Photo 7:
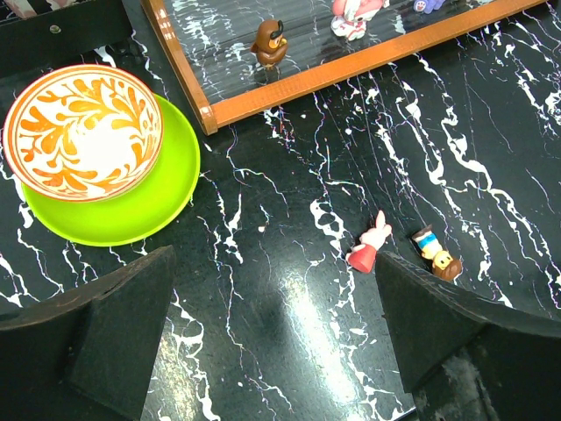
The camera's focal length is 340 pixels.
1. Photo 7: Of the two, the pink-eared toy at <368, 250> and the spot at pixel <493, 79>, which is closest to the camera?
pink-eared toy at <368, 250>
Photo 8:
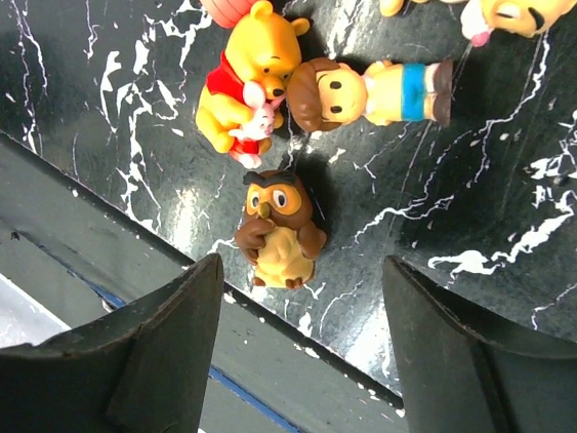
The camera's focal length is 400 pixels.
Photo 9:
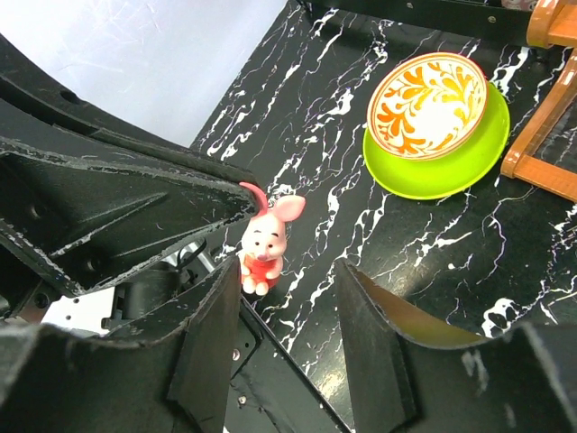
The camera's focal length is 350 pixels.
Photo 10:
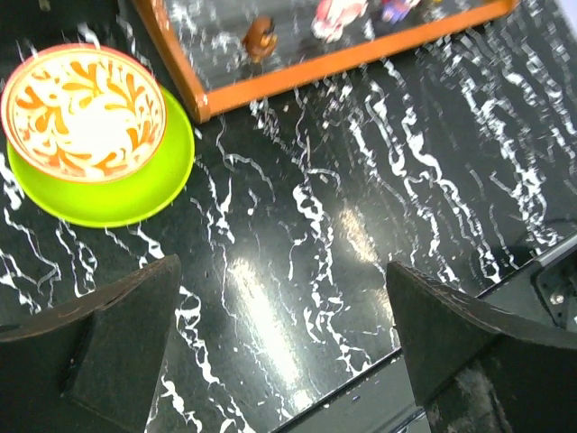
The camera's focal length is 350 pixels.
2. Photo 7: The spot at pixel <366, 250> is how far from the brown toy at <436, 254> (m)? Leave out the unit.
0.067
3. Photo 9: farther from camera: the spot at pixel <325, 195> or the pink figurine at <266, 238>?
spot at pixel <325, 195>
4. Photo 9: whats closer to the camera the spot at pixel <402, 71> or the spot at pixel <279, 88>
spot at pixel <402, 71>
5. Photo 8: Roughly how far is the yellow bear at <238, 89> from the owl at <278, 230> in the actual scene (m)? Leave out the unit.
0.051
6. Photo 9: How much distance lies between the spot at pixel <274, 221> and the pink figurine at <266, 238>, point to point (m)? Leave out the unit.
0.008
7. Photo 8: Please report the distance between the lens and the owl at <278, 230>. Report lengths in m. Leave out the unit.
0.148
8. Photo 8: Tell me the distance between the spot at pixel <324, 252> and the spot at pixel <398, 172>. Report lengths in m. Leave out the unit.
0.049
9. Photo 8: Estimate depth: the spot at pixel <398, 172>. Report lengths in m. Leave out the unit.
0.143
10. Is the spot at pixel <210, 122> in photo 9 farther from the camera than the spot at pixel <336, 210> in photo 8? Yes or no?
Yes
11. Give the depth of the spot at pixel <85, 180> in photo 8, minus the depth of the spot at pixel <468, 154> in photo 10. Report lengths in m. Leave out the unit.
-0.224
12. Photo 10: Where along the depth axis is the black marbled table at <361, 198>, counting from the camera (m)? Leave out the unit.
0.396
